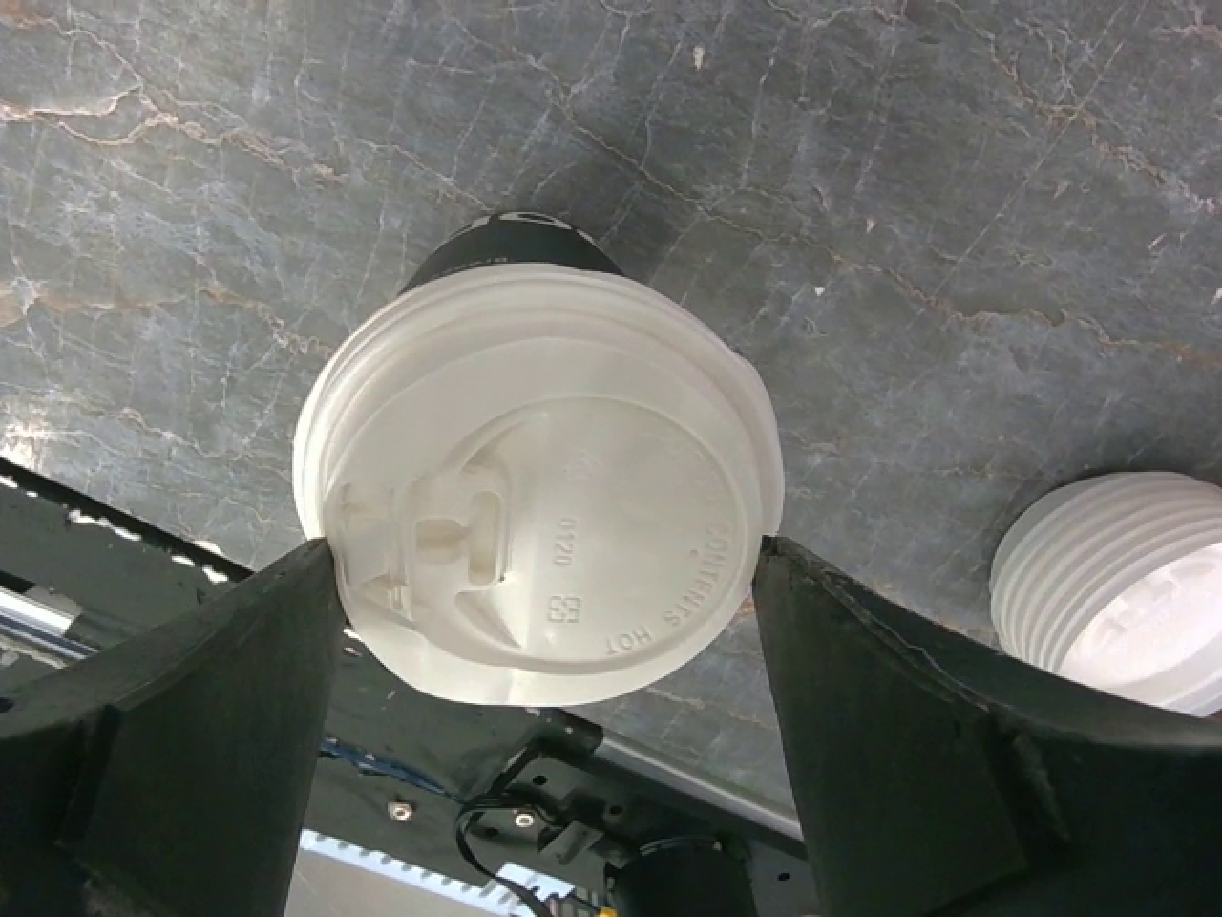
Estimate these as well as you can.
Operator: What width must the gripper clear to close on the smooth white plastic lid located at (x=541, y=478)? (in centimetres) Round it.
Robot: The physical width of the smooth white plastic lid located at (x=541, y=478) comes out to 9 cm.
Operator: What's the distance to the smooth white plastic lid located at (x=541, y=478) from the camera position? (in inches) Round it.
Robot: In camera coordinates, the smooth white plastic lid located at (x=541, y=478) has a depth of 5 in.
